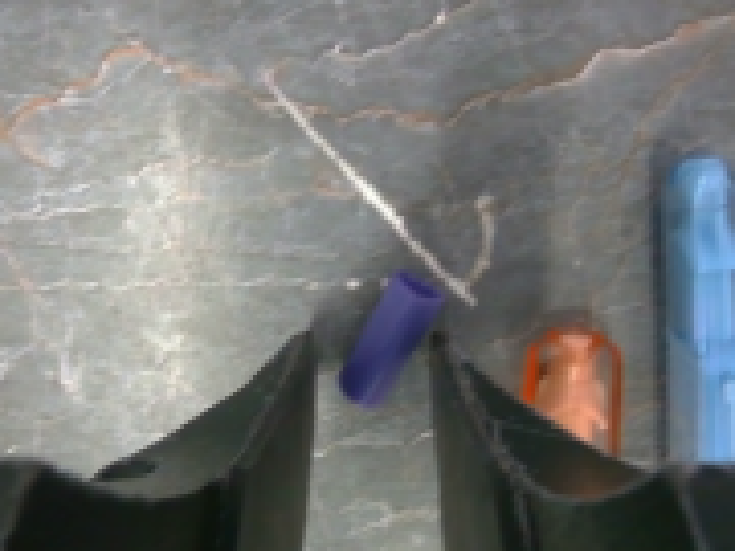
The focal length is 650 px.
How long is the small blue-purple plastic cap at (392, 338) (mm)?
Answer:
33
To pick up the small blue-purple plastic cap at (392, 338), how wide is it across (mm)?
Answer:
13
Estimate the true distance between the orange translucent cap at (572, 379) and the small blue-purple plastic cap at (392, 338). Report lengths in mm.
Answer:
40
